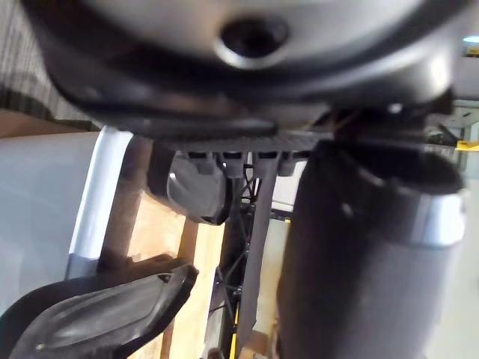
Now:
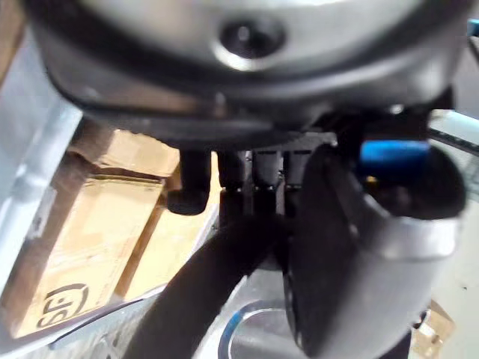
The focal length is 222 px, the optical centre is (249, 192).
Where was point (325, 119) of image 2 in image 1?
on the gripper
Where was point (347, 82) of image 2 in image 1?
on the gripper
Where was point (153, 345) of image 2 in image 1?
out of view
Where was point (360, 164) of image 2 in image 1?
moved
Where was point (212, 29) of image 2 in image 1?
moved
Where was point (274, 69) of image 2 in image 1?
moved
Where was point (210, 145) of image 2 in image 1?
on the gripper
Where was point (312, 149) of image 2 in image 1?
on the gripper
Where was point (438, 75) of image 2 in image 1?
on the gripper
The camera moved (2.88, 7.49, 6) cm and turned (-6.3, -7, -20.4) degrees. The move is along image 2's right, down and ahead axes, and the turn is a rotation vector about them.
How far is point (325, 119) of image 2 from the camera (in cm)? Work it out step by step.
Same point in image 1: it moves with the camera, so can't triangulate
Estimated depth ≈ 5.1 cm
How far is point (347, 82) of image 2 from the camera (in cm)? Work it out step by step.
Same point in image 1: it moves with the camera, so can't triangulate
Estimated depth ≈ 4.2 cm
